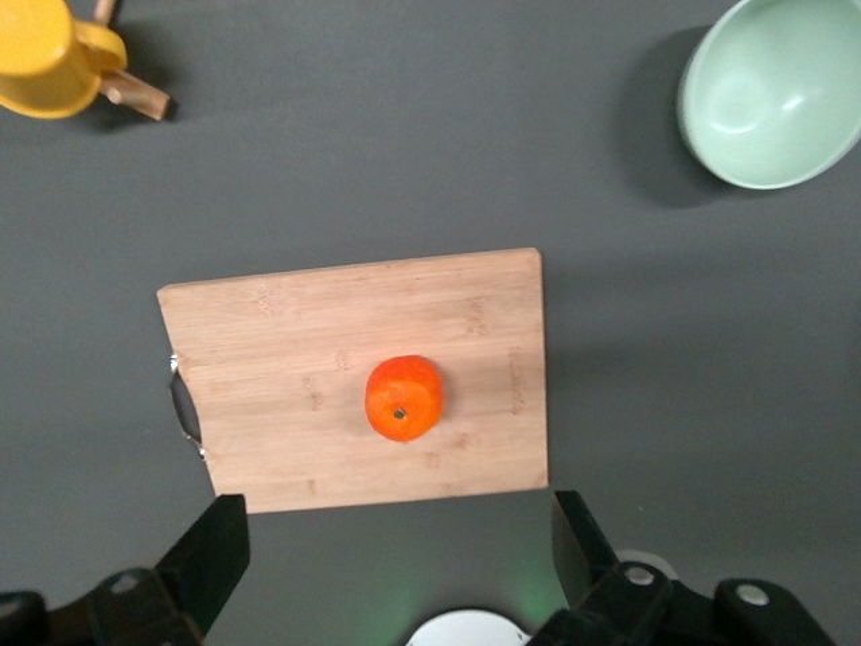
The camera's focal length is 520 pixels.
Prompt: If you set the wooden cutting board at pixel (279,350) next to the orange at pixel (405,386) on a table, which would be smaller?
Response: The orange

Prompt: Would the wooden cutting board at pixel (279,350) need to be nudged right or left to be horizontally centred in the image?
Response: Right

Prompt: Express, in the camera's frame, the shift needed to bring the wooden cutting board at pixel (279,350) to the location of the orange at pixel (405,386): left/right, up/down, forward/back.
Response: Right: 11.6 centimeters, then down: 2.7 centimeters, then back: 4.5 centimeters

